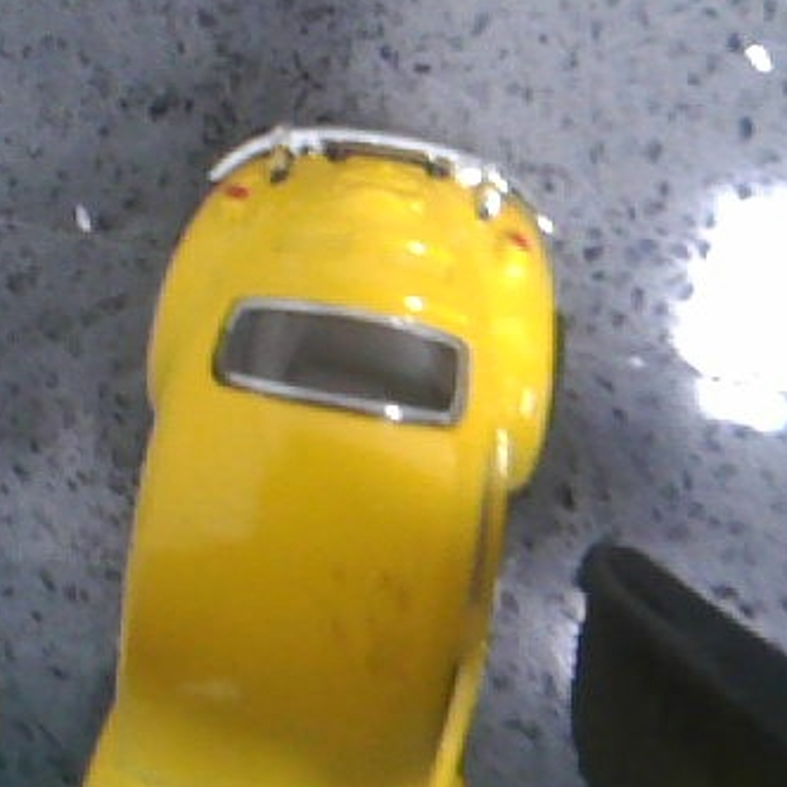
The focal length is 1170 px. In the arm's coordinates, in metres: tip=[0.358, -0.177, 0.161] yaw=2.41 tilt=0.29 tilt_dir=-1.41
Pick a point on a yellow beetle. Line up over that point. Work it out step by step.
Yellow beetle: at (352, 349)
Spot straight below the gripper: (267, 694)
Gap right in the image ≈ 0.005 m
Gap up in the image ≈ 0.034 m
Image right, in the arm's axes = (cos(yaw), sin(yaw)) = (cos(2.41), sin(2.41)) = (-0.744, 0.668)
Image up, in the arm's axes = (-sin(yaw), cos(yaw)) = (-0.668, -0.744)
Move = gap right * image right + gap up * image up = 0.005 * (-0.744, 0.668) + 0.034 * (-0.668, -0.744) = (-0.026, -0.022) m
New position = tip + move = (0.358, -0.177) + (-0.026, -0.022) = (0.332, -0.199) m
Distance to move = sqrt((-0.026)^2 + (-0.022)^2) = 0.034 m
Lined up before moving (within 0.02 m)? 0.034 >= 0.02, so no
